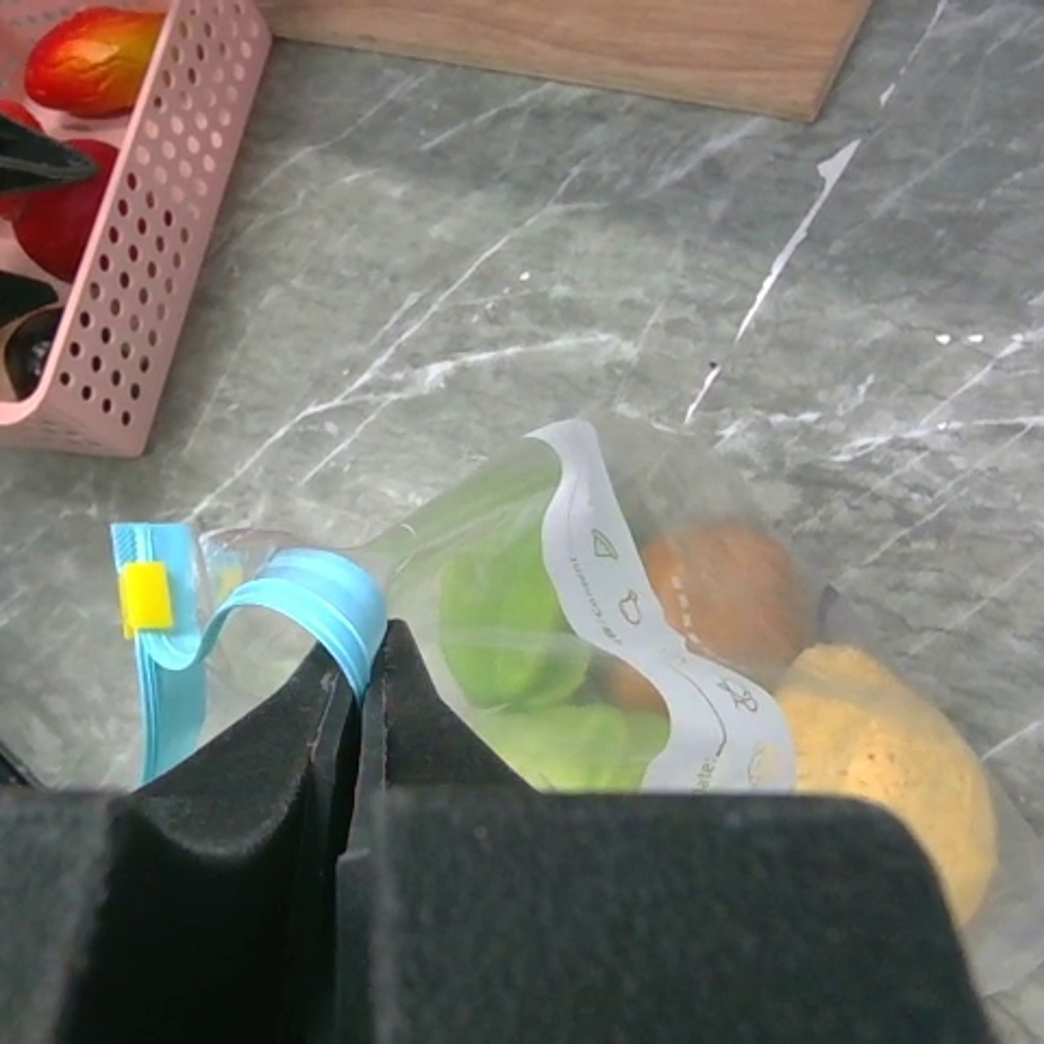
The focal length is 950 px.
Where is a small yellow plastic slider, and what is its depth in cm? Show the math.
Position in the image: (142, 575)
Opposite edges: (140, 561), (149, 630)
Size in the image = √((149 - 140)² + (630 - 561)²) = 70 px
True size ≈ 1.5 cm
Distance = focal length · true size / size in the image = 950 · 1.5 / 70 = 20.4 cm
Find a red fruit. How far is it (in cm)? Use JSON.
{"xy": [92, 55], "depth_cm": 53.8}
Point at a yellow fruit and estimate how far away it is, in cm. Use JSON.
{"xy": [879, 749], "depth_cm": 27.2}
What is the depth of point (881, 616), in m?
0.332
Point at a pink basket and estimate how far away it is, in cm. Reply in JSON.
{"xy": [85, 414], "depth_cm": 44.1}
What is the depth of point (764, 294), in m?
0.386
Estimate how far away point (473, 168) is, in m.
0.464
